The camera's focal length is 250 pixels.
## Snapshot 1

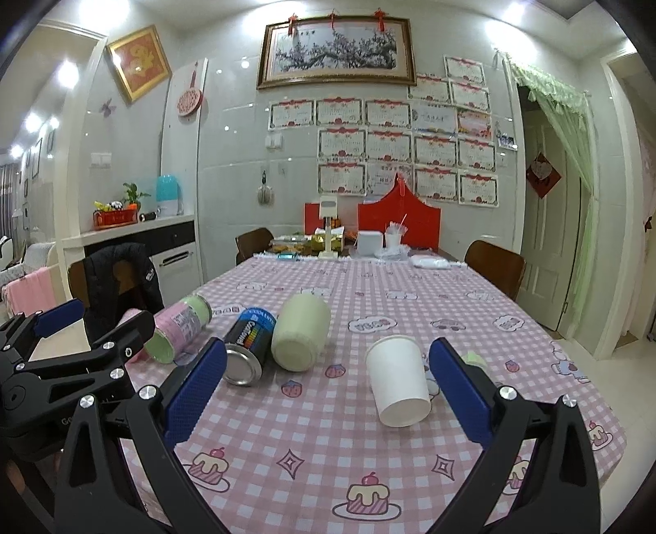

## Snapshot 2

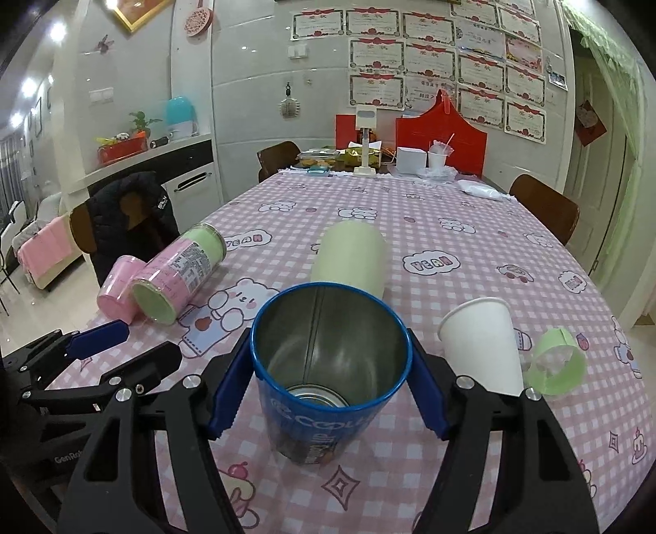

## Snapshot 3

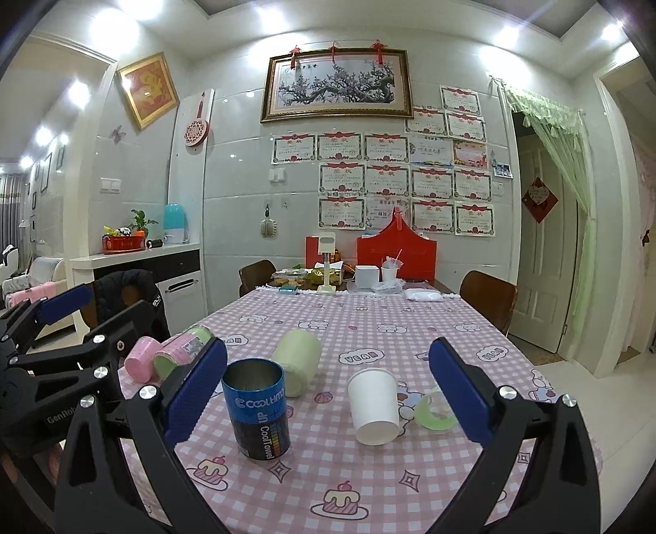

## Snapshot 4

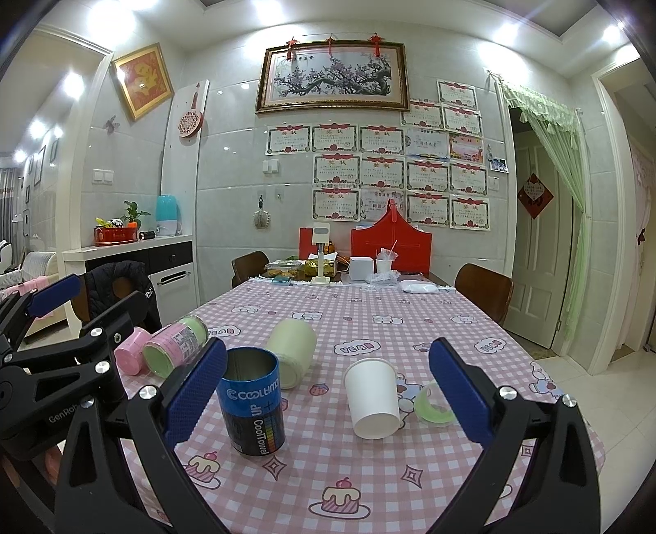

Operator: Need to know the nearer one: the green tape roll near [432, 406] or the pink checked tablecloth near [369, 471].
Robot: The pink checked tablecloth is closer to the camera.
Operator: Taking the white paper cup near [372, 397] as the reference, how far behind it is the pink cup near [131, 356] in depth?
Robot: 4.5 centimeters more distance.
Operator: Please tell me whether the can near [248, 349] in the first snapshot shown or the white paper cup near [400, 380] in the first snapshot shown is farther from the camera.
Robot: That would be the can.
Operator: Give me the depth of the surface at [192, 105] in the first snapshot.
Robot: 126.6 centimeters or so.
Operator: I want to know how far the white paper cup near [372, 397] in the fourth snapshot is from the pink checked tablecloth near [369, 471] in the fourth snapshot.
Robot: About 8.7 centimeters.
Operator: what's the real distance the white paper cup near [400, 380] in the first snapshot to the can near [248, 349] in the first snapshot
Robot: Estimated: 16.9 centimeters.
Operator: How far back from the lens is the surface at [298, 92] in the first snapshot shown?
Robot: Maybe 124.7 centimeters.
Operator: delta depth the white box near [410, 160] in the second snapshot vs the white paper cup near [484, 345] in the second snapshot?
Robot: Approximately 64.6 centimeters.
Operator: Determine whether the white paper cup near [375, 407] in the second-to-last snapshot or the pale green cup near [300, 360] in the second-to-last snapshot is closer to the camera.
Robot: The white paper cup is closer to the camera.
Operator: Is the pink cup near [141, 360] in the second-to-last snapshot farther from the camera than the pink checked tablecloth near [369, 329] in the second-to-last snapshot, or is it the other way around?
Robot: The more distant is the pink checked tablecloth.
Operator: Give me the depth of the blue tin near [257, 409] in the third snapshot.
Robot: It's about 20.7 centimeters away.
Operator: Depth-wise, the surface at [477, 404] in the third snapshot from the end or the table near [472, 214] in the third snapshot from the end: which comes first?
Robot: The surface at [477, 404] in the third snapshot from the end.
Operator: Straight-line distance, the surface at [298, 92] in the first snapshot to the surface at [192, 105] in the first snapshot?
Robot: approx 73.0 centimeters
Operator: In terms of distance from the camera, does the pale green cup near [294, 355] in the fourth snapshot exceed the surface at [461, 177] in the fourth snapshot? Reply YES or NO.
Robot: NO.
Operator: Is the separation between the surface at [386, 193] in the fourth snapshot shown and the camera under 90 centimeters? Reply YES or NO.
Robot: NO.
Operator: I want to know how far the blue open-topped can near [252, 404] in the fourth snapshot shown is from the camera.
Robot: It's 19.5 centimeters away.
